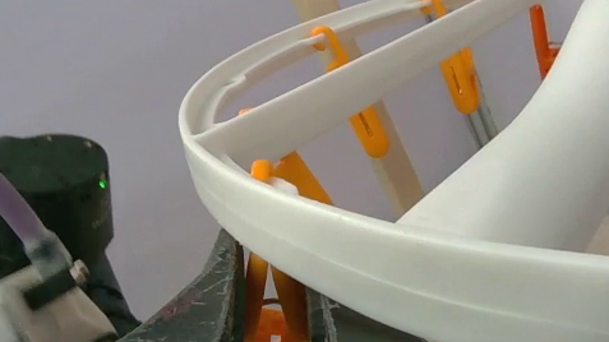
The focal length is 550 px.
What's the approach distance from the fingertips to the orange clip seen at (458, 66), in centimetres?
9.6 cm
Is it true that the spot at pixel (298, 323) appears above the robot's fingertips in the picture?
no
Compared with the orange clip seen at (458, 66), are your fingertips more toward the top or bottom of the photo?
bottom
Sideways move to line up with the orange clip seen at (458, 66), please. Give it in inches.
2.8 in to the right
